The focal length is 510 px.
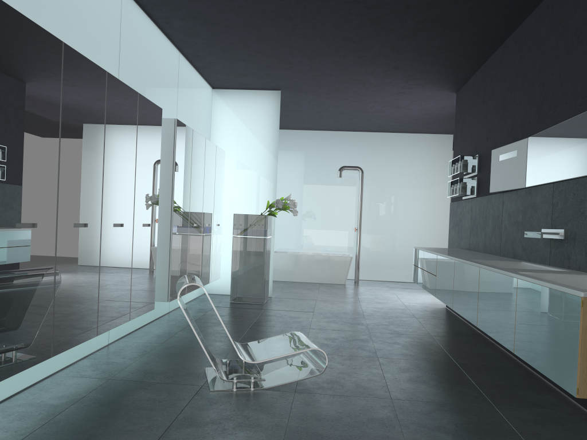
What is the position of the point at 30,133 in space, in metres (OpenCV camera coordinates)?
(-1.66, -0.61, 3.21)

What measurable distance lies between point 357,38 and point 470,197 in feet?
9.71

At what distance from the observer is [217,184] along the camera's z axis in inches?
328

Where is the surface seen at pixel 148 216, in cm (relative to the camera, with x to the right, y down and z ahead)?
(-151, -15, 531)

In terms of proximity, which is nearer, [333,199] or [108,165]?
[108,165]

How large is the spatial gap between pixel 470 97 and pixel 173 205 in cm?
494

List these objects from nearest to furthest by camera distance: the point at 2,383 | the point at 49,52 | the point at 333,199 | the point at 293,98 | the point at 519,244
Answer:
the point at 49,52 → the point at 2,383 → the point at 519,244 → the point at 293,98 → the point at 333,199

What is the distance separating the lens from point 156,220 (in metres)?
5.54

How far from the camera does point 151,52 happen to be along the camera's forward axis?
20.5 feet

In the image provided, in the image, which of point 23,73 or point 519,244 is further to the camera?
point 519,244

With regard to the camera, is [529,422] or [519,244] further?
[519,244]

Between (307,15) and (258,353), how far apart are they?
12.7 ft

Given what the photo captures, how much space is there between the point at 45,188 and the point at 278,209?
5.29 metres

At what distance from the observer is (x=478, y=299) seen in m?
4.49

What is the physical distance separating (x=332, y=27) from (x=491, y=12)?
1805mm

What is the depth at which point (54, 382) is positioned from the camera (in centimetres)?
411

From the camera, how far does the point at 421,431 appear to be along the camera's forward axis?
346 cm

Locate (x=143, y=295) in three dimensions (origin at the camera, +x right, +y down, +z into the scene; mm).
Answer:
(-1554, 673, 5270)

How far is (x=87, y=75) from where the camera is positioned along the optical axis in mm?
3901

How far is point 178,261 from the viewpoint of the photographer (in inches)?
253

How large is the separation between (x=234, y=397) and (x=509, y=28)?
5.18 meters

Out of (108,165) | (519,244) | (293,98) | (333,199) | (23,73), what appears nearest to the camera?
(23,73)

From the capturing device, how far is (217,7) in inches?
227
